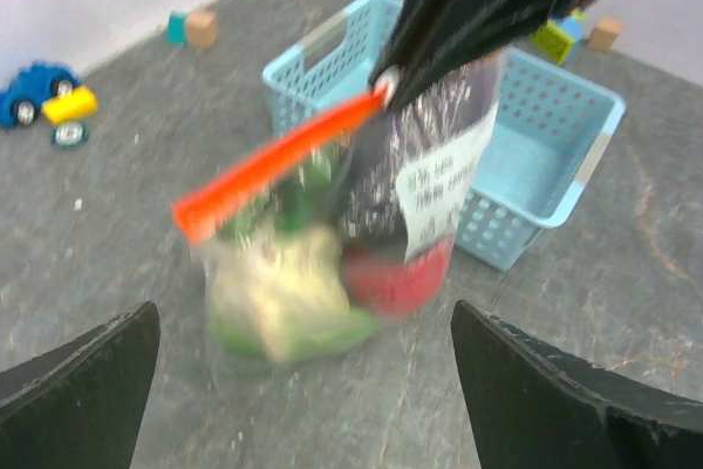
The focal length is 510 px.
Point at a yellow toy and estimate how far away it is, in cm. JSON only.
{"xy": [70, 107], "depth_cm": 53.1}
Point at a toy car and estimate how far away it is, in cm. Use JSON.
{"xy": [46, 81], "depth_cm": 53.2}
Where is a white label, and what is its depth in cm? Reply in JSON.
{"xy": [432, 177], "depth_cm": 25.8}
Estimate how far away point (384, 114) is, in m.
0.24
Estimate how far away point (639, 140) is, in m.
0.58
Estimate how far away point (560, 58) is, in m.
0.66
